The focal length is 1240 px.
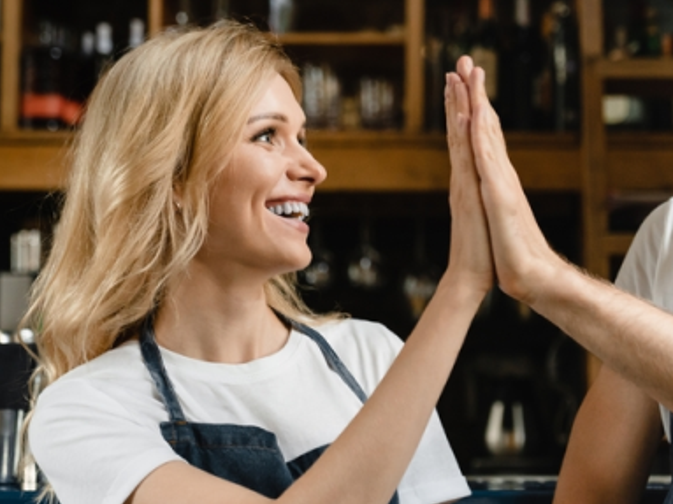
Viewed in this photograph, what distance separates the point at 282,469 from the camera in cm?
124

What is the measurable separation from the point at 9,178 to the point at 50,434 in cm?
255

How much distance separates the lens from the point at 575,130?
3551mm

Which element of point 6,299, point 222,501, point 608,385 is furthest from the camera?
point 6,299

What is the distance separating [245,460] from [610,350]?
378 mm

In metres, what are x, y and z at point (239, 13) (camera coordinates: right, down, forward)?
(-0.31, -0.77, 4.06)

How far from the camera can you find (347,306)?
3.77m

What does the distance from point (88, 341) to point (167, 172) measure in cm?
20

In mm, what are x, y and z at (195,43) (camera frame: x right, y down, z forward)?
(-153, -229, 1376)

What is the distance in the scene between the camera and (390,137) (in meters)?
3.59

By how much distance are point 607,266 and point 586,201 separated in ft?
0.63

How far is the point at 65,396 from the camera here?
4.07ft

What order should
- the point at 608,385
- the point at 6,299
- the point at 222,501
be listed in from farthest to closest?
the point at 6,299
the point at 608,385
the point at 222,501

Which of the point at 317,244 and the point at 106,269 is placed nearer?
the point at 106,269

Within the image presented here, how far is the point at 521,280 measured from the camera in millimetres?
1181

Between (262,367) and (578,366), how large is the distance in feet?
8.49

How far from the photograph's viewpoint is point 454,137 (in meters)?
1.26

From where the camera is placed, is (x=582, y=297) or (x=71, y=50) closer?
(x=582, y=297)

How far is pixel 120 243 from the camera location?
53.5 inches

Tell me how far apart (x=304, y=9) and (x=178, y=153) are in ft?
9.09

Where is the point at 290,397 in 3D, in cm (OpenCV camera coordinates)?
(-5, 16, 132)

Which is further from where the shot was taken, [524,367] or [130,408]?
[524,367]

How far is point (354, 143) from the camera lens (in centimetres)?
361
